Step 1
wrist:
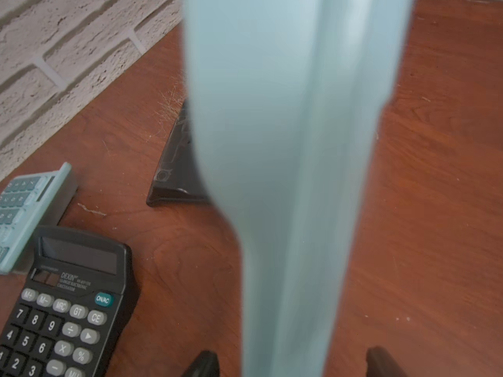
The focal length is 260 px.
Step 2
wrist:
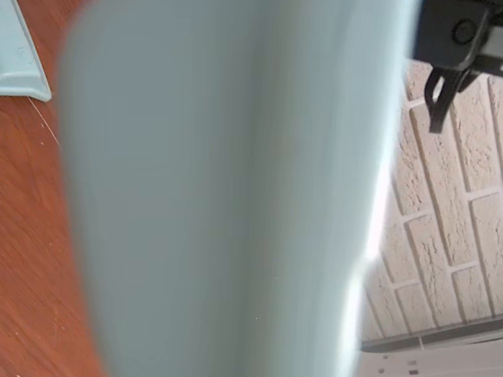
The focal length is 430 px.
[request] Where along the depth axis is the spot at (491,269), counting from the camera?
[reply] Around 26.5 inches.
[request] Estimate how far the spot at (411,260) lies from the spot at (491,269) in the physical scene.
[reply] Around 4.9 inches.
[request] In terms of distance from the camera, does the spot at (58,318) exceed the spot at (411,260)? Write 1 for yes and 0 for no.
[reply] 0
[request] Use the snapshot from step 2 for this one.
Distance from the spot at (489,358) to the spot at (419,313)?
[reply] Around 13.1 inches.
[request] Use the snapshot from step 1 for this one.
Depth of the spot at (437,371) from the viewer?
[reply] Around 5.9 inches.
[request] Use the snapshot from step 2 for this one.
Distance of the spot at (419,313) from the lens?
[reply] Around 29.0 inches.
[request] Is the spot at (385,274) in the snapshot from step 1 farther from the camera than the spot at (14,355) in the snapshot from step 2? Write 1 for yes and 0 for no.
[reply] 0
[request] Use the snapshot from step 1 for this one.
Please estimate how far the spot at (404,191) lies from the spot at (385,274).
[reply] Around 3.0 inches.
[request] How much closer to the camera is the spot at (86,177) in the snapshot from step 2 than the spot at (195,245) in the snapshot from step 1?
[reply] 7.7 inches.
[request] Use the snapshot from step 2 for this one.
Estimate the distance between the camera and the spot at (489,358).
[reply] Around 16.3 inches.
